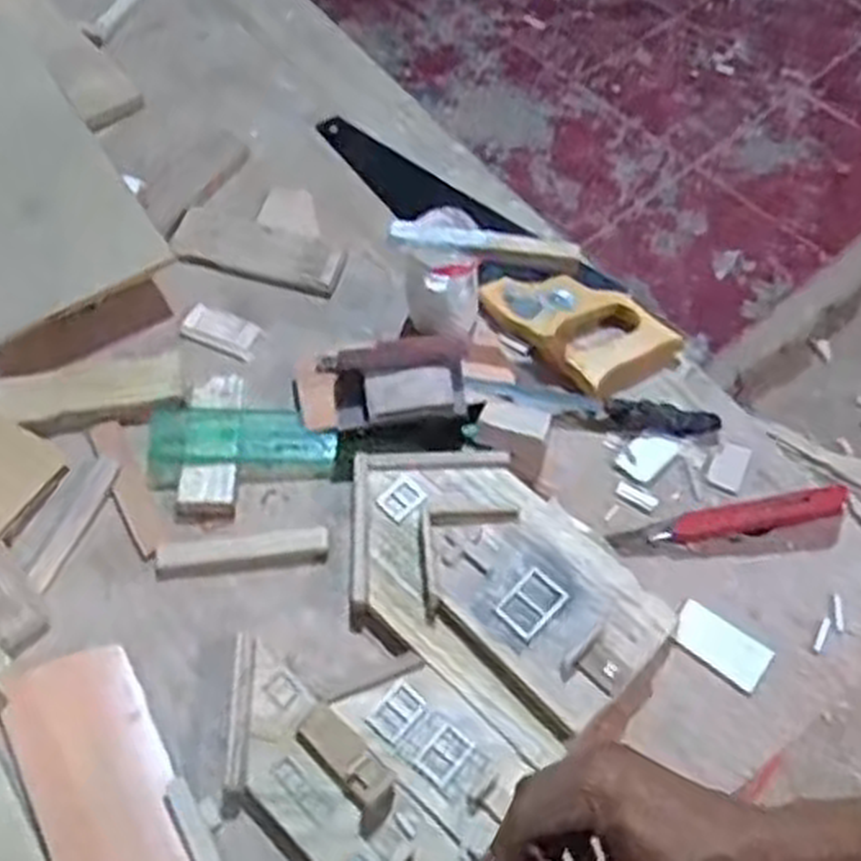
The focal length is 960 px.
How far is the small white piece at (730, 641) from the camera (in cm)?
65.5
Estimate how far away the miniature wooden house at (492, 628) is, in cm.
66.1
